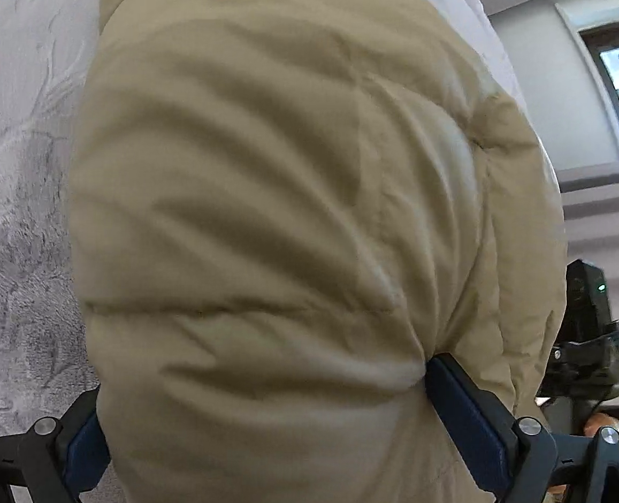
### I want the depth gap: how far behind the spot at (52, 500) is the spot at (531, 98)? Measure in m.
Around 1.025 m.

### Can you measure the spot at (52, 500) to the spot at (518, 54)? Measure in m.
Around 1.692 m.

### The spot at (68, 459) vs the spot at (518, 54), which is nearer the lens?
The spot at (68, 459).

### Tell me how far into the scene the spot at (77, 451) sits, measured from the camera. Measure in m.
Around 0.054 m.

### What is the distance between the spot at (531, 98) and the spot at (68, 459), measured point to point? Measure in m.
Around 1.579 m.

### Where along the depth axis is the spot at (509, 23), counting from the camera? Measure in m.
Around 1.041 m.

